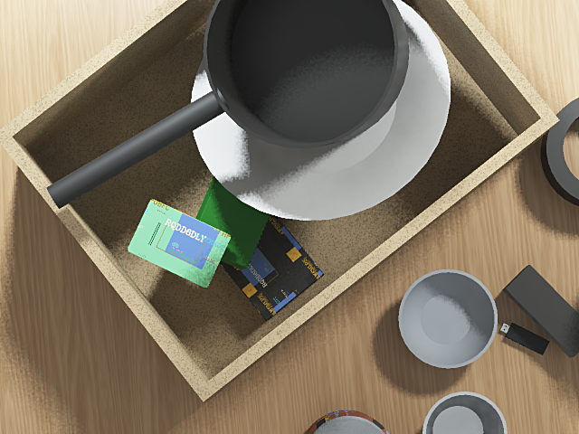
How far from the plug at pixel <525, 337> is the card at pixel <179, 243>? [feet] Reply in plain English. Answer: distance from the card at pixel <179, 243> to the plug at pixel <525, 337> is roughly 1.1 ft
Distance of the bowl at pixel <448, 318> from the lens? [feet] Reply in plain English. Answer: The distance between the lens and the bowl at pixel <448, 318> is 6.6 ft.
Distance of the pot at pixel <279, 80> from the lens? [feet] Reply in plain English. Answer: Looking through the camera, the pot at pixel <279, 80> is about 6.2 ft away.
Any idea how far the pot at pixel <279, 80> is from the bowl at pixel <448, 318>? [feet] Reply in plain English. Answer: From the pot at pixel <279, 80> to the bowl at pixel <448, 318> it is 1.0 ft.
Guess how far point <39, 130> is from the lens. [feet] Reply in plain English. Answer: The distance between the lens and point <39, 130> is 6.3 ft.
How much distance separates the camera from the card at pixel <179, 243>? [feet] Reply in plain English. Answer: The camera sees the card at pixel <179, 243> at a depth of 6.4 ft.
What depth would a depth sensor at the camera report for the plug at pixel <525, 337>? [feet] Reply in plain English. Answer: From the viewpoint of this photo, the plug at pixel <525, 337> is 6.6 ft away.
